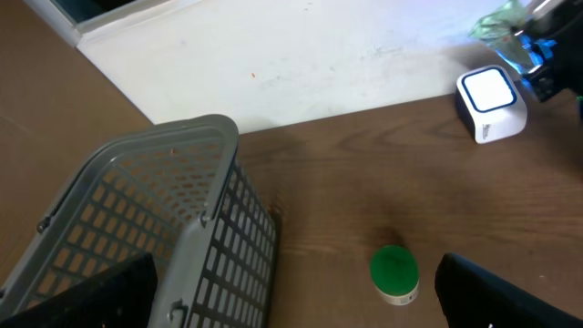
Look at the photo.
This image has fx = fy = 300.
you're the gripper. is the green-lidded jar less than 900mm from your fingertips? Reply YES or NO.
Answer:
YES
